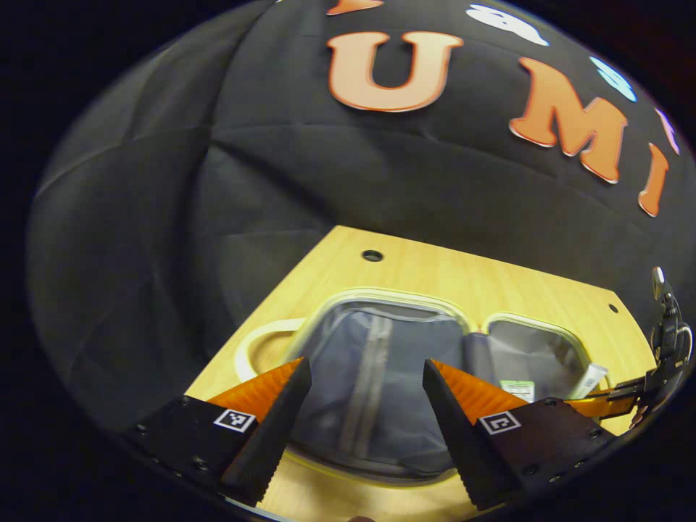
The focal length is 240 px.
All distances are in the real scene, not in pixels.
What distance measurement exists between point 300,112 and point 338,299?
0.523m

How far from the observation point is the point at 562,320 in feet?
1.216

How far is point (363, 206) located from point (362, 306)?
0.377 m

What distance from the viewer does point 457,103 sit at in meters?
0.356

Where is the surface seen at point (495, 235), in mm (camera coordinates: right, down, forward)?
(416, -83, 552)

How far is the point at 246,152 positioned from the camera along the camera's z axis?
21.40 inches

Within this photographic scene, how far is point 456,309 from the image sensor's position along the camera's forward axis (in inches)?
12.88

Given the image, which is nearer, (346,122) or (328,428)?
(328,428)

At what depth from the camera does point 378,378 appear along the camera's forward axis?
24.7 cm

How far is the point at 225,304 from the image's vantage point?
0.730 metres

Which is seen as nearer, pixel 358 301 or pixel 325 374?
pixel 325 374

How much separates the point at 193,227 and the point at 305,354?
600 mm

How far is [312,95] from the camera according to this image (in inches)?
16.73

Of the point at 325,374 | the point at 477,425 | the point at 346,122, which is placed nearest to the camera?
the point at 477,425

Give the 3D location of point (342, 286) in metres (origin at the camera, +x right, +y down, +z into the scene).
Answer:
(-0.012, 0.059, 0.465)

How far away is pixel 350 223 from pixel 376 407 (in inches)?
22.42

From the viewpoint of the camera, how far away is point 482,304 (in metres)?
0.438

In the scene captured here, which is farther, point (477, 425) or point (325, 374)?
point (325, 374)

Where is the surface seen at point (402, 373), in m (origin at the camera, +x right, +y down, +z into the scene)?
(0.066, 0.162, 0.253)

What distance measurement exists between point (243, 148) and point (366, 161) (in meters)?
0.358

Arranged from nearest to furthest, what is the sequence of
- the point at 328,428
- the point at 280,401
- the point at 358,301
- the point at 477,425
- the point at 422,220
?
1. the point at 477,425
2. the point at 280,401
3. the point at 328,428
4. the point at 358,301
5. the point at 422,220

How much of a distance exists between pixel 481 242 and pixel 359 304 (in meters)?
0.456

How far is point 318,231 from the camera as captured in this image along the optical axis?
69.5 cm
